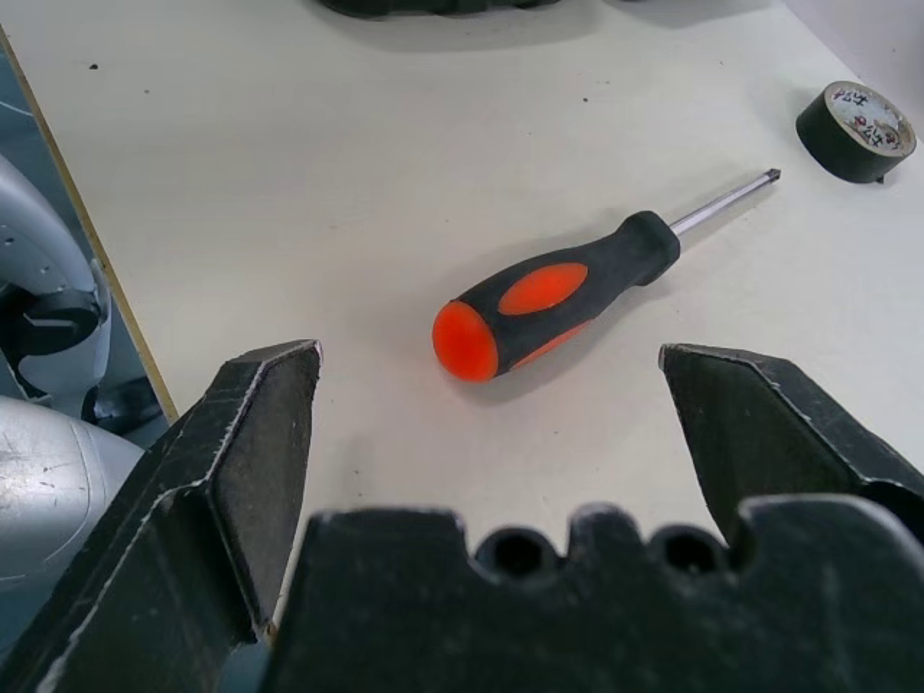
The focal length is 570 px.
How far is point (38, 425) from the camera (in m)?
0.307
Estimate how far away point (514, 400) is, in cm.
16.3
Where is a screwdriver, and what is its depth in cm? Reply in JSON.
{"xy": [527, 309], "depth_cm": 14.8}
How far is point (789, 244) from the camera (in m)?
0.237
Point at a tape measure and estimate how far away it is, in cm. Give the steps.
Pixel: (855, 133)
Edges: (819, 96), (891, 169)
Apparent span = sqrt((891 - 819)^2 + (169 - 96)^2) = 103 px
Physical span ≈ 4.9 cm
Distance from the camera = focal length * physical span / apparent span = 570 * 4.9 / 103 = 27.1 cm
